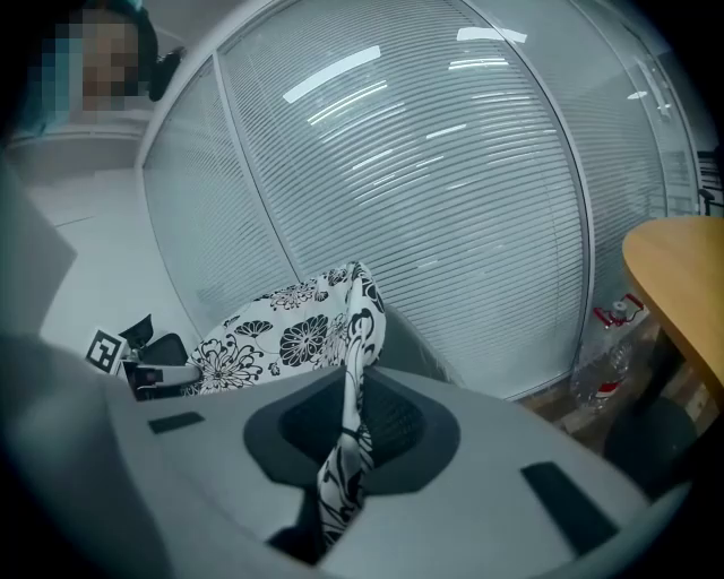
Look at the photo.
In this image, the depth of the surface at [274, 224] is roughly 0.341 m.
Relative to the camera, the surface at [238, 166] sits at a depth of 0.270 m.
Seen from the camera, the surface at [248, 191] lies at a depth of 0.296 m.
The surface at [253, 171] is at a depth of 0.274 m.
The 3D distance between the surface at [253, 171] and the surface at [238, 166] comes to 0.047 m.
